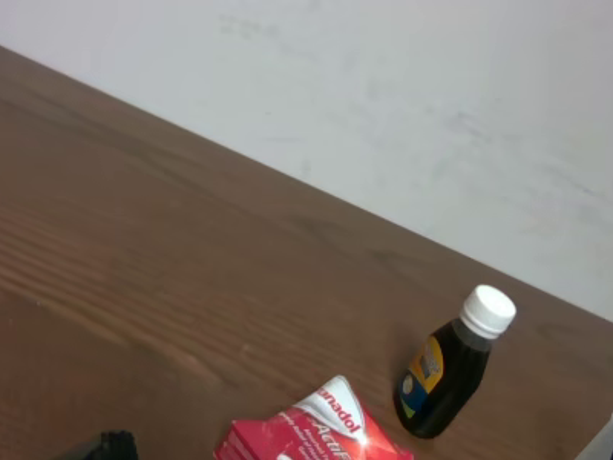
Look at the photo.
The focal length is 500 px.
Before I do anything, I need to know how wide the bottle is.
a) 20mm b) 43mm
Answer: b
